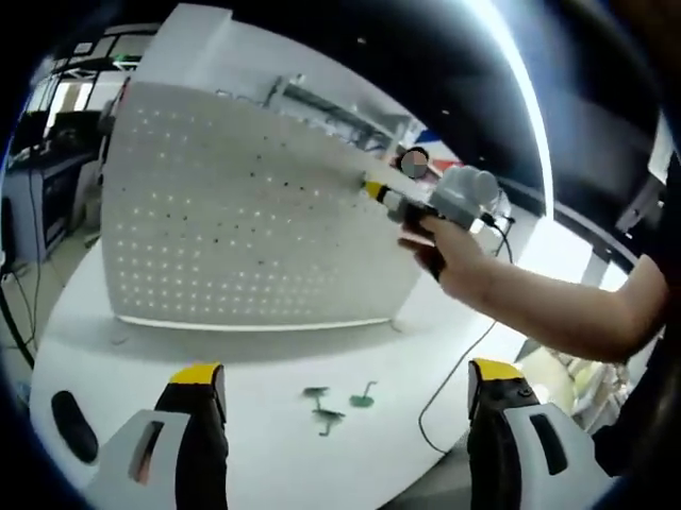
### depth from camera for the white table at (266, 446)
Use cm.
20.8 cm from the camera.

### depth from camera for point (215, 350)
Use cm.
31.6 cm from the camera.

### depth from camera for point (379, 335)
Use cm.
56.4 cm from the camera.

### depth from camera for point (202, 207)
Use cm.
25.2 cm from the camera.

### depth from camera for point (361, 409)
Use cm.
32.8 cm from the camera.

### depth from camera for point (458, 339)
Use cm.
69.9 cm from the camera.

